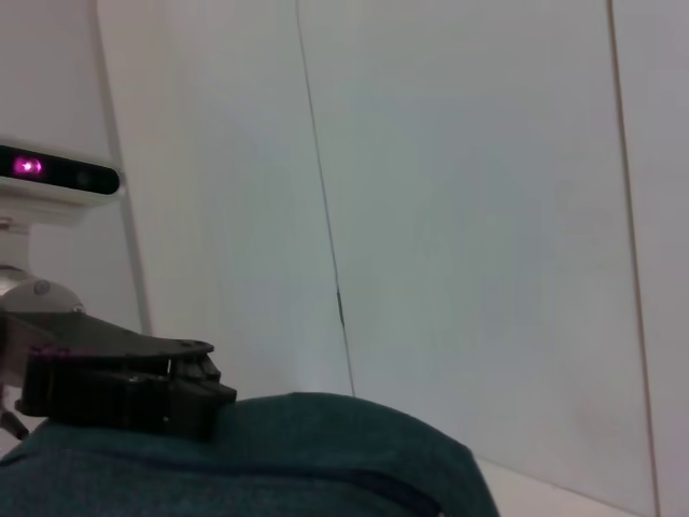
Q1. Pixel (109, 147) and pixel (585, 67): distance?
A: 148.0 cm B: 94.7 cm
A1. B: 94.7 cm

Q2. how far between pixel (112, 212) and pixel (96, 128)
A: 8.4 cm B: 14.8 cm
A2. B: 14.8 cm

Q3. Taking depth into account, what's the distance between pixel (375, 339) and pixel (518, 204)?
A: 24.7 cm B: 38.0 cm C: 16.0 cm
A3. A: 24.7 cm

